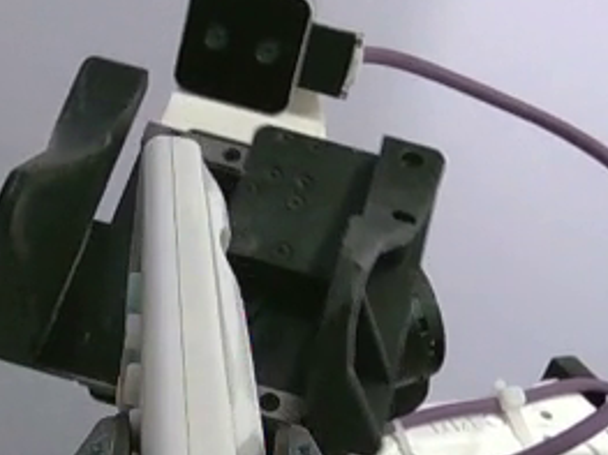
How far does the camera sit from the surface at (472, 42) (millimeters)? 808 millimeters
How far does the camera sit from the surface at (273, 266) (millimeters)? 268 millimeters
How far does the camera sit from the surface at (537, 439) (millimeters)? 441 millimeters
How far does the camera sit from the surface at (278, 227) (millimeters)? 275 millimeters
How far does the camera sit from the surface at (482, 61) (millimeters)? 809 millimeters
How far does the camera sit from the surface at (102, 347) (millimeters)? 246 millimeters
